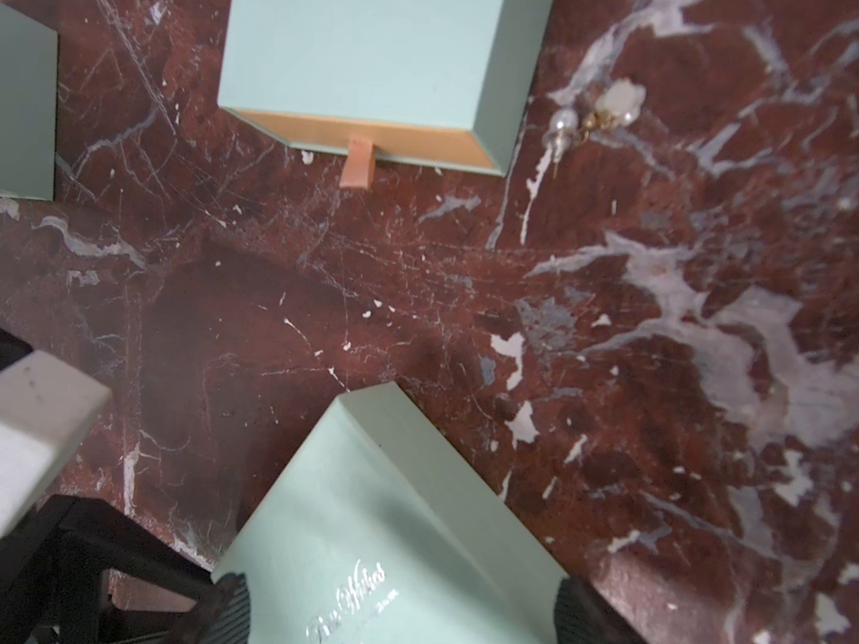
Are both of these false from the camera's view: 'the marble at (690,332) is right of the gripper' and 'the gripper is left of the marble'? no
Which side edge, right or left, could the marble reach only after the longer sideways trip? left
